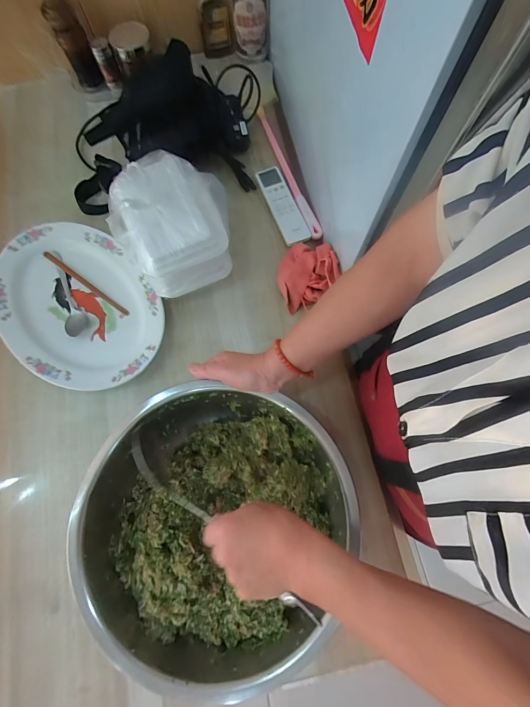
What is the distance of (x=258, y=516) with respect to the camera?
1.064ft

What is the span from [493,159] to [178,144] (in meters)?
0.598

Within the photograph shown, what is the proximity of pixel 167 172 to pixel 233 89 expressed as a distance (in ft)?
1.226

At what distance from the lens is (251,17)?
0.745 metres

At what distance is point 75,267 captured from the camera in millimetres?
604

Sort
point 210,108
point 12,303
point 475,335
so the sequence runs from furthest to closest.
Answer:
point 210,108
point 12,303
point 475,335

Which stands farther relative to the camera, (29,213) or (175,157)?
(29,213)

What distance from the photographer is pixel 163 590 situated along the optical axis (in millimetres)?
392

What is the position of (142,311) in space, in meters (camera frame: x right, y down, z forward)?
(-0.211, -0.073, 0.565)

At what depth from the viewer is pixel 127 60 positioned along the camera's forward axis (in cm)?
67.4

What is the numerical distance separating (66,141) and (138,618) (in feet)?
2.884

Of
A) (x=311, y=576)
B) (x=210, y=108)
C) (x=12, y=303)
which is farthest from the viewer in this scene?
(x=210, y=108)

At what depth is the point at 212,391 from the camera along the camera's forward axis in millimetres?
457

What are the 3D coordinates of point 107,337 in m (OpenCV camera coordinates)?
(-0.274, -0.028, 0.568)

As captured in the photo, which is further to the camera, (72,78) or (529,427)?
(72,78)

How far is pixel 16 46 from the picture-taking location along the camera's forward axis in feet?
2.167

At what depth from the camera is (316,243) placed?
63.2 centimetres

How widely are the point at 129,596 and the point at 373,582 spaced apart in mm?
335

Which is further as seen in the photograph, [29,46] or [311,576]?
[29,46]

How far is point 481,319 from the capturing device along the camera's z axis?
0.219 metres

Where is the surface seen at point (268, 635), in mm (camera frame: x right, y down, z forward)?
(4, 346, 401)

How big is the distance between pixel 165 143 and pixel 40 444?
1.984 ft

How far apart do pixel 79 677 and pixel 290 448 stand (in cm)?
43.1
